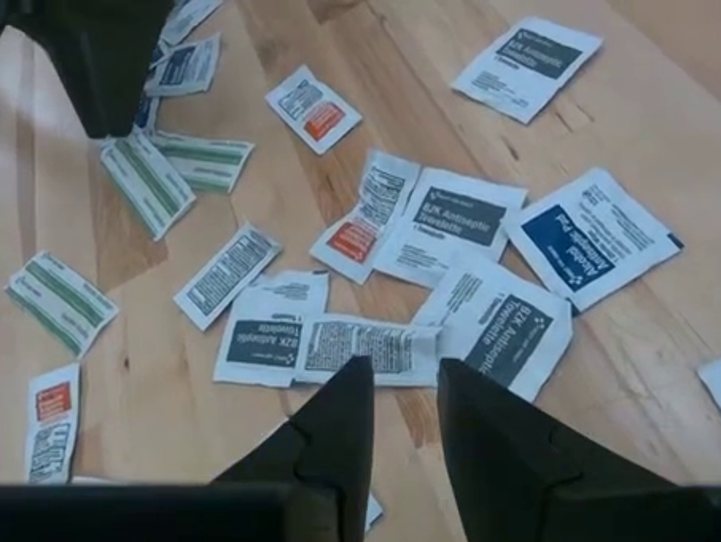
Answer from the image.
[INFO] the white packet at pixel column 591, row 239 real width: 1.9 inches
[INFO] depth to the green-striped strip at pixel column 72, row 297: 11.5 inches
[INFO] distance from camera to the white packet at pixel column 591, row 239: 8.2 inches
